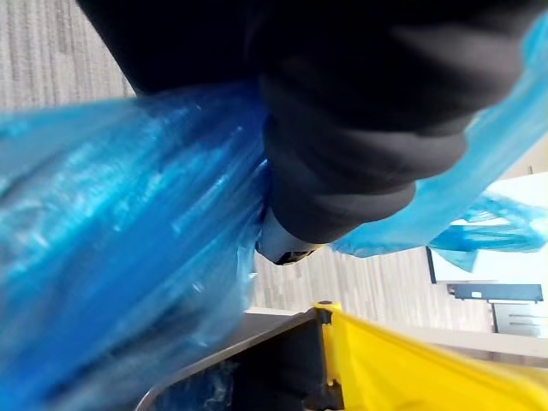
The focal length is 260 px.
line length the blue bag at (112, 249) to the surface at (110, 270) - 1.0 cm
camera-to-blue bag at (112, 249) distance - 9.5 cm
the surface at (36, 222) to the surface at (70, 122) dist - 3.8 cm
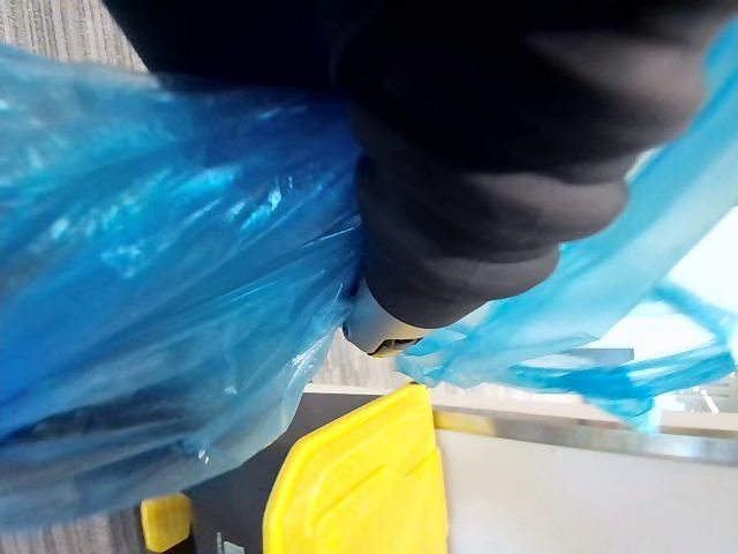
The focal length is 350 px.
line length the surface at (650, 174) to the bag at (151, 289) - 18.2 cm
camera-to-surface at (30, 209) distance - 6.9 cm
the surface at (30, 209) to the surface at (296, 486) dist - 36.0 cm
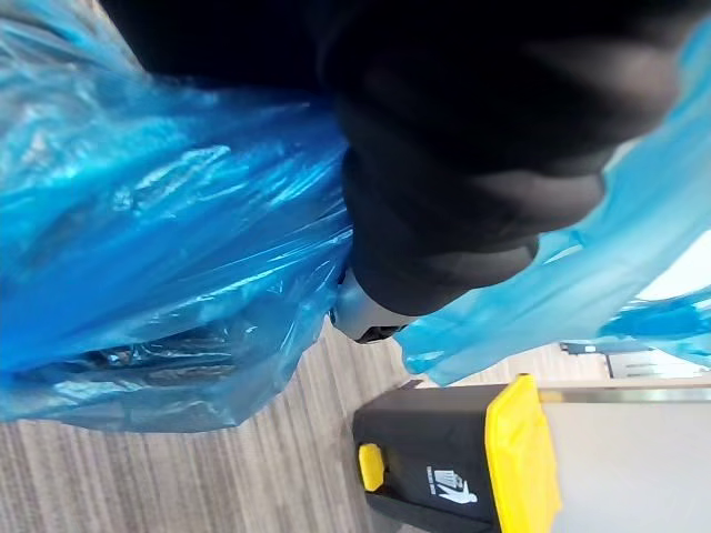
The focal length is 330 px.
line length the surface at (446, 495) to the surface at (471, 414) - 21.6 cm
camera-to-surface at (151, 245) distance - 8.7 cm
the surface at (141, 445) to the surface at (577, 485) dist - 105.4 cm
